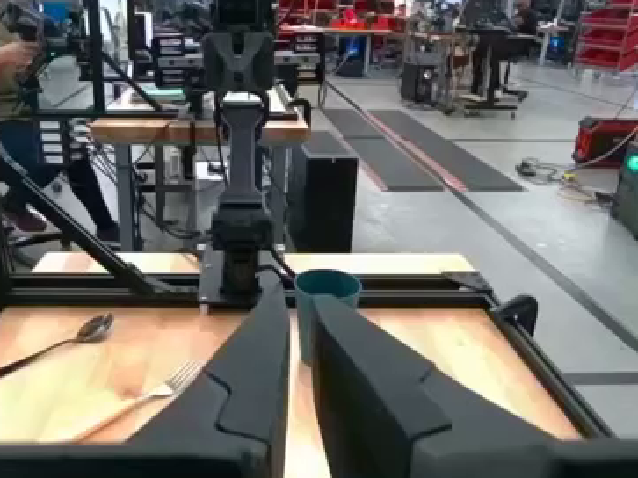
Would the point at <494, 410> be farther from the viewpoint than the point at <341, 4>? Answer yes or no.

No

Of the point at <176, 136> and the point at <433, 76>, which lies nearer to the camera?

The point at <176, 136>

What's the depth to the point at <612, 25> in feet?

~16.7 feet

